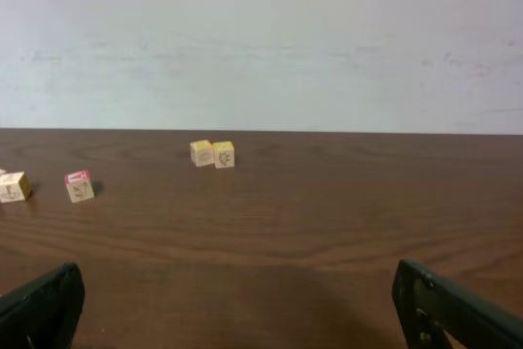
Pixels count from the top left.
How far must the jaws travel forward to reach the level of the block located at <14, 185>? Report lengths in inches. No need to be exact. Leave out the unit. 11
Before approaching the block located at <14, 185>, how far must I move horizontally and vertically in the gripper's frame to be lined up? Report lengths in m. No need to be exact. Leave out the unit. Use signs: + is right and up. [-0.29, -0.11]
